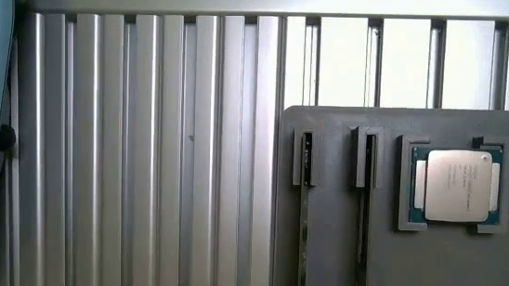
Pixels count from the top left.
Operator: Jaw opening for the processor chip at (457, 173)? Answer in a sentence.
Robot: A grasp on the processor chip at (457, 173) requires a jaw opening of about 3.8 cm.
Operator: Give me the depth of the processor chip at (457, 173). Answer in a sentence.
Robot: In camera coordinates, the processor chip at (457, 173) has a depth of 21.4 cm.
